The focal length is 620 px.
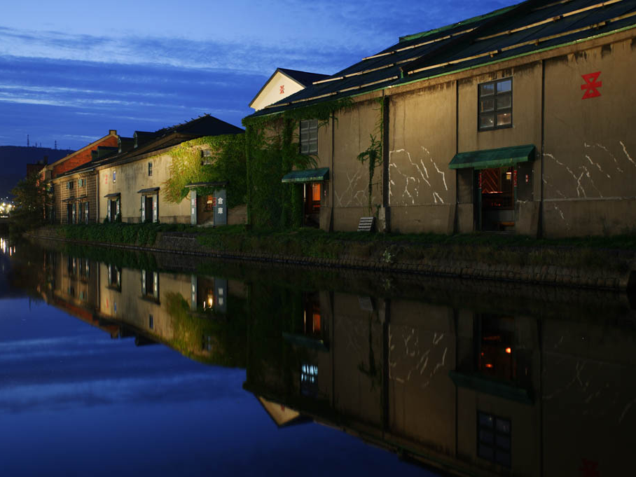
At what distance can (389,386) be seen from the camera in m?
6.14

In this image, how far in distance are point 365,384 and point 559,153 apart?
13841mm

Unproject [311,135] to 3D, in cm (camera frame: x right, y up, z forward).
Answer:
(-29, 455, 2753)

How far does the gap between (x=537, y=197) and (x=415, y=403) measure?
46.9ft

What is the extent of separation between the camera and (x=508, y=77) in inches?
762

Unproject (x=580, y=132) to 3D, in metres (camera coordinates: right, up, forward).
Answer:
(7.25, 2.92, 17.28)

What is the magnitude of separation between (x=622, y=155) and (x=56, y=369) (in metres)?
14.7

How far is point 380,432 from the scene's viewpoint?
16.3ft

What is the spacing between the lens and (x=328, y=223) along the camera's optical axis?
26161 millimetres

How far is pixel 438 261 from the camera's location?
17.9 meters

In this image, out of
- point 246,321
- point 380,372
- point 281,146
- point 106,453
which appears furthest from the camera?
point 281,146

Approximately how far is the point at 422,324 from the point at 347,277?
8.20m

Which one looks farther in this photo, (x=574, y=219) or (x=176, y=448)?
(x=574, y=219)

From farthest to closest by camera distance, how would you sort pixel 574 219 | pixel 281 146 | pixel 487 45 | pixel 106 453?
pixel 281 146
pixel 487 45
pixel 574 219
pixel 106 453

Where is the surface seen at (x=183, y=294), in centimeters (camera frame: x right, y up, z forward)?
(-305, -127, 1413)

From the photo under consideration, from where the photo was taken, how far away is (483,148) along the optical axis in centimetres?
2006

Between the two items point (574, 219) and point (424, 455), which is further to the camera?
point (574, 219)

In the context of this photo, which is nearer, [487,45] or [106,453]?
[106,453]

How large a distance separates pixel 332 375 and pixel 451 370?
4.24ft

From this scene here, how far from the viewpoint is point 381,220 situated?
23.6 meters

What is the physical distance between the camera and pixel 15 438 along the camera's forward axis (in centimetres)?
466

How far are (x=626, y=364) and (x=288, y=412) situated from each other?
3.91 metres

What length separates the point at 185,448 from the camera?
448cm
